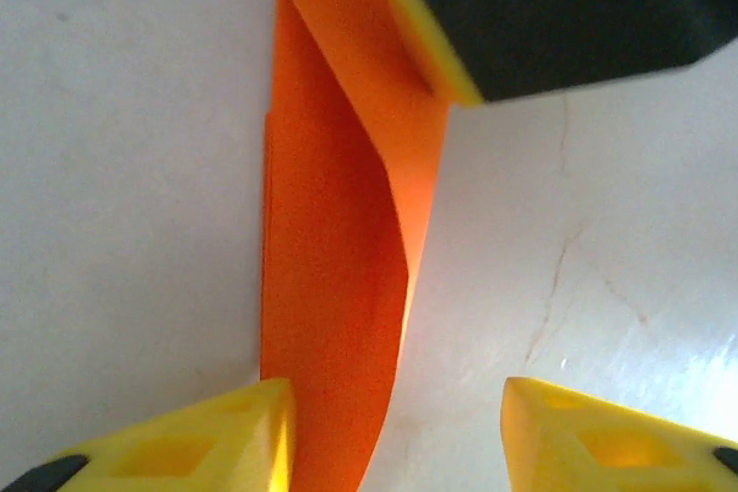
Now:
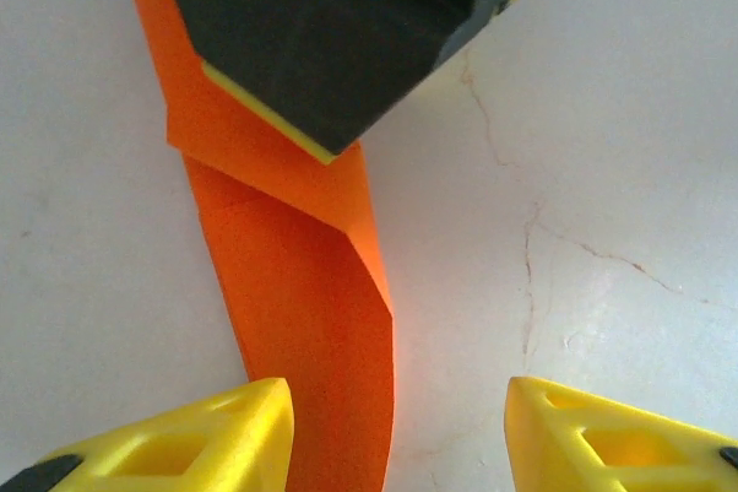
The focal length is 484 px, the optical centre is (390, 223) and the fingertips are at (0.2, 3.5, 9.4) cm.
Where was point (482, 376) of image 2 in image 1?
[481, 368]
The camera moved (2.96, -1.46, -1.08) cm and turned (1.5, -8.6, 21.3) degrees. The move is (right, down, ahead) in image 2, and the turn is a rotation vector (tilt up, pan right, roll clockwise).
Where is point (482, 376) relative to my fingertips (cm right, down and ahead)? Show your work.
Match in image 1: (481, 368)
Lens distortion: small
With the camera's turn undone = (481, 368) rotated by (-1.5, 8.6, -21.3) degrees = (611, 330)
Shift in x = 611 − 482 = 129 px
Pixels from centre = 611 − 390 = 221 px
Depth = (focal length × move right − pixels from centre × move ahead) / shift = (484 × 2.96 − 221 × (-1.08)) / 129 = (1432.64 − (-238.68)) / 129 = 1671.32 / 129 = 13.0 cm
Right of the camera = (x − centre x) × depth / focal length = (482 − 390) × 13.0 / 484 = 2.5 cm
Down from the camera = (y − centre y) × depth / focal length = (376 − 223) × 13.0 / 484 = 4.1 cm
From the fingertips = (right, down, depth) − fingertips = (2.5, 4.1, 13.0) − (0.2, 3.5, 9.4) = (2.3, 0.6, 3.6) cm
Would the fingertips close on that exact spot? no
